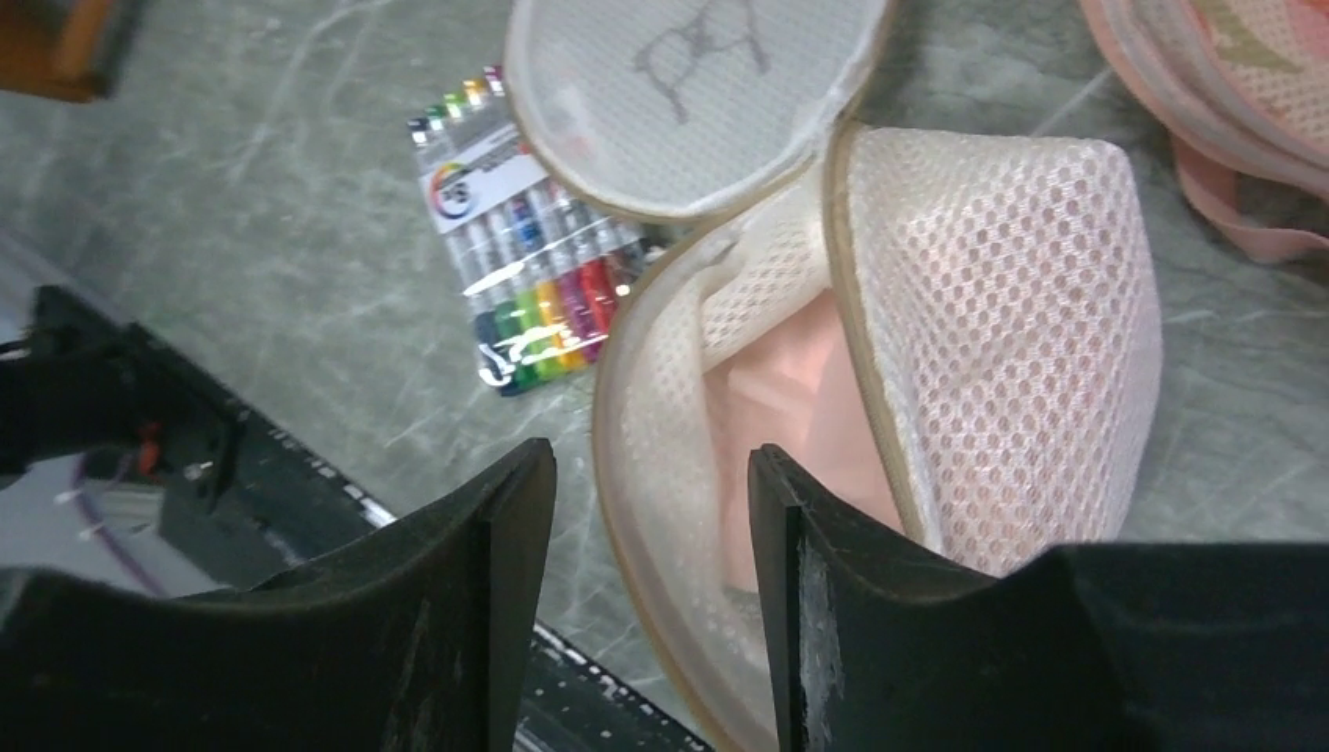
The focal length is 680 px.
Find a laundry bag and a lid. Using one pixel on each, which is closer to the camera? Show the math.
Laundry bag: pixel (892, 317), depth ≈ 16.1 cm
Lid: pixel (680, 97), depth ≈ 26.8 cm
Comparison: 16.1 < 26.8
Answer: laundry bag
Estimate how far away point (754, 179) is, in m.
0.249
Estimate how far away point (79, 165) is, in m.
0.439
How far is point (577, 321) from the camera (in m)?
0.304
